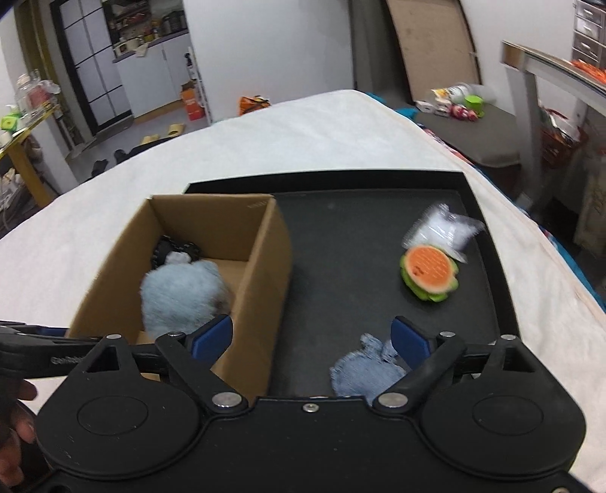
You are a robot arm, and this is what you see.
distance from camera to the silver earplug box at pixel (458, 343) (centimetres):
Silver earplug box not visible
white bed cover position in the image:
(322, 133)
